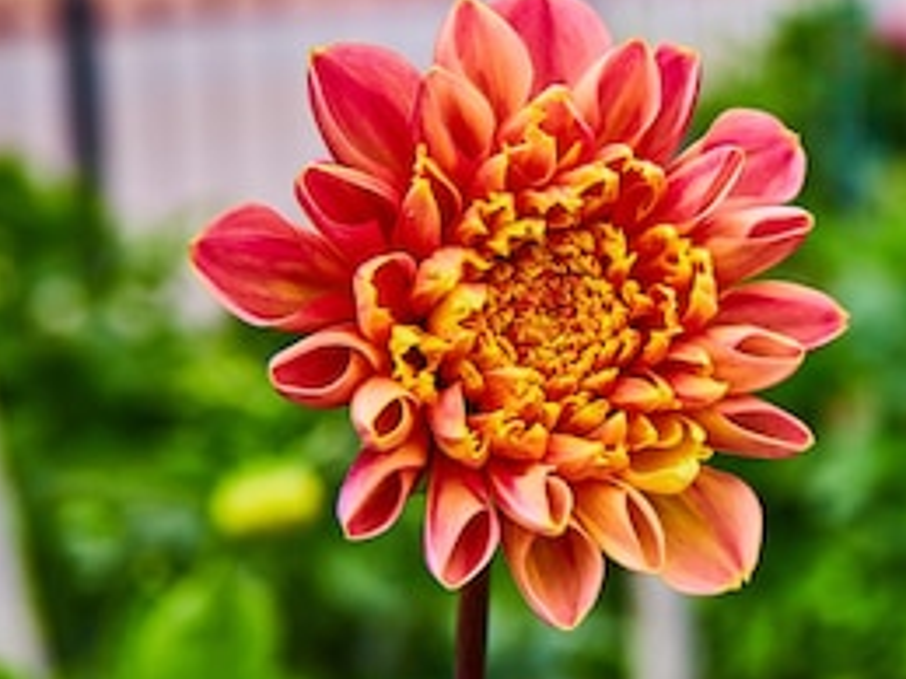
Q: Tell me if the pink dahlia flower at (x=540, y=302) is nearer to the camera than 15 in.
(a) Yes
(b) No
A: b
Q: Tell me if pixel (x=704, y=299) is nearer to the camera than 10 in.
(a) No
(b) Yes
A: a
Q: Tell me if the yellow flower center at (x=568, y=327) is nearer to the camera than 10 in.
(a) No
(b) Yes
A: a
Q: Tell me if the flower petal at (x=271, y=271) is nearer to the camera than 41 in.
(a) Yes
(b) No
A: a
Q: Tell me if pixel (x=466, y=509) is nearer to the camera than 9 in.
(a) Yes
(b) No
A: b
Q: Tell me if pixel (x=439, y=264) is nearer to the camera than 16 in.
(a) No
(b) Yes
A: a
